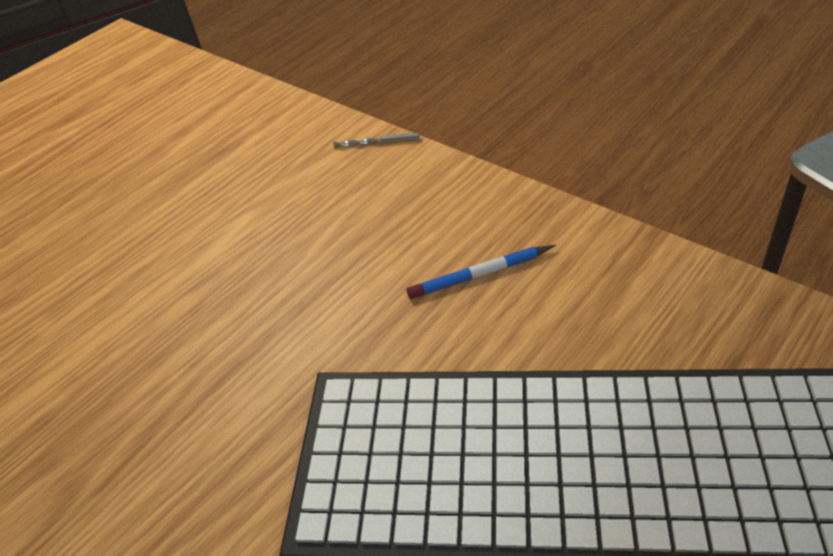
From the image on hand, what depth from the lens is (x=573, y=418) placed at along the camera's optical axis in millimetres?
449

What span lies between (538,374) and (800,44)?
2113 millimetres

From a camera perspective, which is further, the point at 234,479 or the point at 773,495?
the point at 234,479

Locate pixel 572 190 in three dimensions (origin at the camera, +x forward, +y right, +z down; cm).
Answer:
(183.0, 39.0, -21.8)

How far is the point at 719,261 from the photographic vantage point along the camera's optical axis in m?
0.55

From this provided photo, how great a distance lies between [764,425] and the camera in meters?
0.43

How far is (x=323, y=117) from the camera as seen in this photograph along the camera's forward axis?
74.3 centimetres

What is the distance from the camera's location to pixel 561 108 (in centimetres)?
207.9

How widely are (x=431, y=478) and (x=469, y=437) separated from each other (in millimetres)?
34

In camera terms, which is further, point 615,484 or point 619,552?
point 615,484

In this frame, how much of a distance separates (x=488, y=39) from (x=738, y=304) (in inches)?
80.40

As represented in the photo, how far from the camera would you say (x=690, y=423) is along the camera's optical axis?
0.44 m

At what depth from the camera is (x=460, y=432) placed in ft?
1.48

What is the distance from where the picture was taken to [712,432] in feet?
1.41

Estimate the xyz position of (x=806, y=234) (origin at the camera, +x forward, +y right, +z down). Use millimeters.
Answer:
(1633, 872, -98)

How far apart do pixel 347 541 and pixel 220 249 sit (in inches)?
11.82
